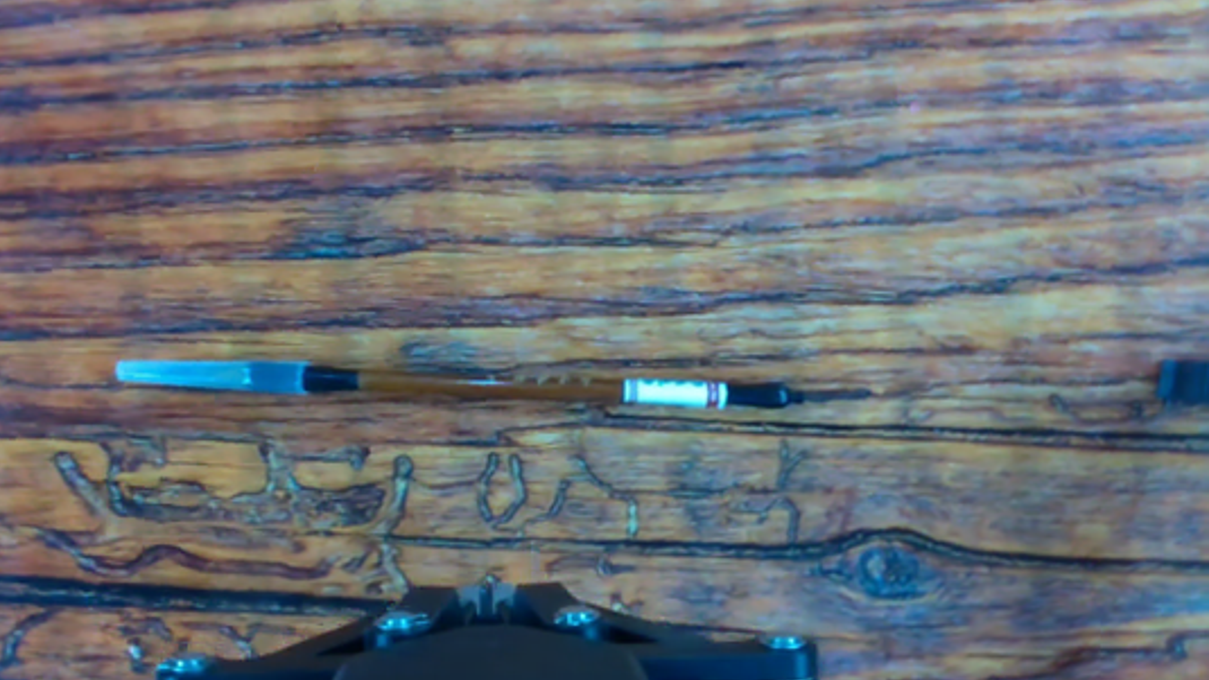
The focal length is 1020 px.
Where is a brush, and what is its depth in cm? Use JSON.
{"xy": [251, 376], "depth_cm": 37.7}
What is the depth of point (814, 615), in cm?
36.9
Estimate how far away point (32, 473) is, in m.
0.389
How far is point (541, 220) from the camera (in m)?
0.378
